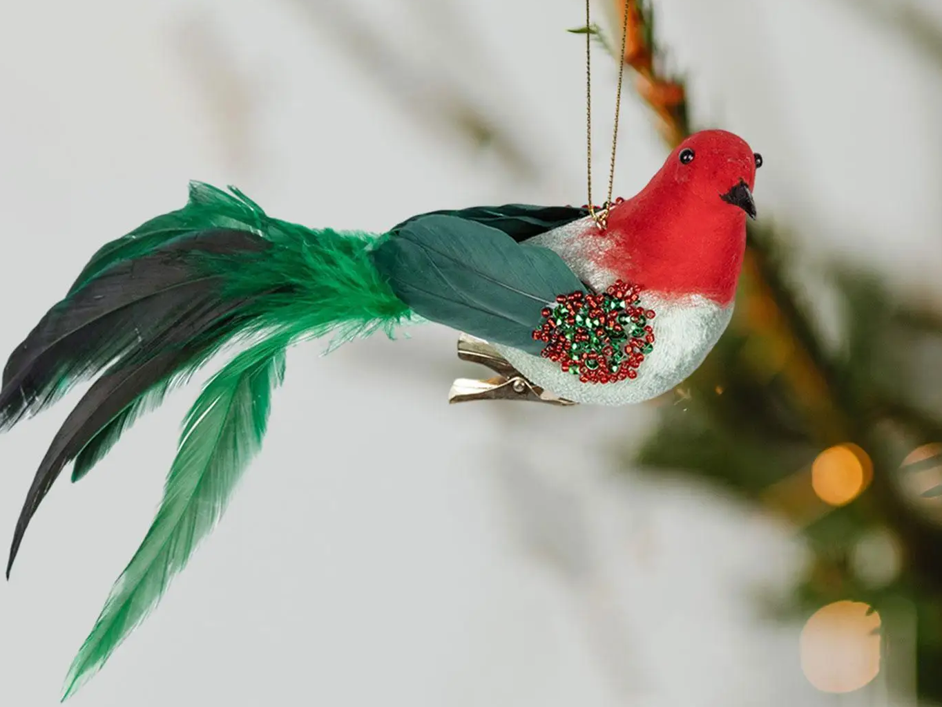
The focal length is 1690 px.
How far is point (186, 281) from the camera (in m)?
0.358
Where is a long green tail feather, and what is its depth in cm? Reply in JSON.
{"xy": [188, 493], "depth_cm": 39.1}
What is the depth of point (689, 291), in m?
0.366
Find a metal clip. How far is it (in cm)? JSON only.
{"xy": [499, 385], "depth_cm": 39.8}
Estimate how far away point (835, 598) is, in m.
0.463
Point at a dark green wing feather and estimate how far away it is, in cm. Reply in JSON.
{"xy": [474, 276], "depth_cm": 35.8}
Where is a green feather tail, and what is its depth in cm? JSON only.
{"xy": [165, 347], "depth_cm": 35.7}
